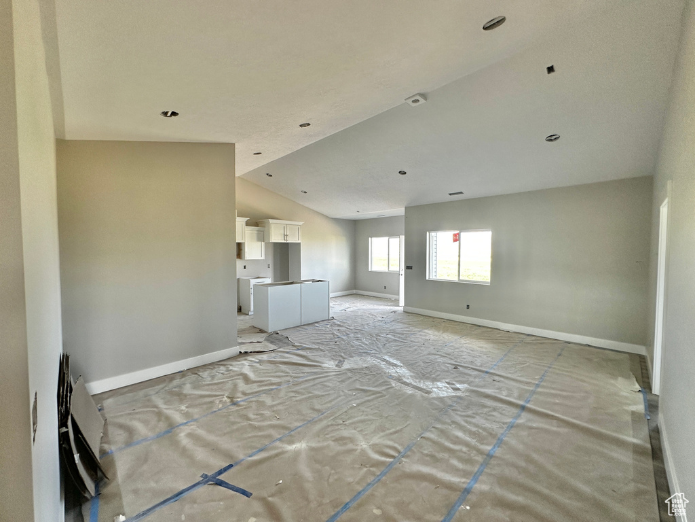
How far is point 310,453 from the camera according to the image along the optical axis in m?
2.30

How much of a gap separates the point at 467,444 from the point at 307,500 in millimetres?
1343

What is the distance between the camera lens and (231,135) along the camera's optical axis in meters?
3.66

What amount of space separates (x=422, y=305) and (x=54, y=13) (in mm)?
7000

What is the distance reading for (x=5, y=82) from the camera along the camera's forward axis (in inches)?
30.8

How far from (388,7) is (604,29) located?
1.76 metres

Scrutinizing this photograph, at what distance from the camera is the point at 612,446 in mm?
2408

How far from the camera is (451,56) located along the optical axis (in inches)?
94.6

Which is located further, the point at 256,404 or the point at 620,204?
the point at 620,204

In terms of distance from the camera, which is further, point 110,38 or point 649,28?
point 649,28

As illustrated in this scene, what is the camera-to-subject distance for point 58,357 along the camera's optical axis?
230cm

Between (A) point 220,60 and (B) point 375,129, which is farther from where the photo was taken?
(B) point 375,129

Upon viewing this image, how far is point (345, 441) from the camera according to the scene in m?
2.45

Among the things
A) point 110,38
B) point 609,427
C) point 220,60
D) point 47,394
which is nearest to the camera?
point 47,394

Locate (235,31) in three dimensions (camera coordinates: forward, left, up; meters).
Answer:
(1.78, 0.67, 1.37)

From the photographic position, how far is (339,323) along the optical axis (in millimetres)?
6246

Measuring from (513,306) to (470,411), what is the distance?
3.46m

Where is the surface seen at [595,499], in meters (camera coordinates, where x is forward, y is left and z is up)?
(1.90, -1.59, -1.52)

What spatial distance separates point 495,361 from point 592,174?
3178 mm

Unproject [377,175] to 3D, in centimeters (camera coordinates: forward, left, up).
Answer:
(579, -57, 167)

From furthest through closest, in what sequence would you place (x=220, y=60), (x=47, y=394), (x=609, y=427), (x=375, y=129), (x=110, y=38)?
(x=375, y=129) → (x=609, y=427) → (x=220, y=60) → (x=110, y=38) → (x=47, y=394)

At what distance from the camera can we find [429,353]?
14.8 feet

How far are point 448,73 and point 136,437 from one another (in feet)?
13.6
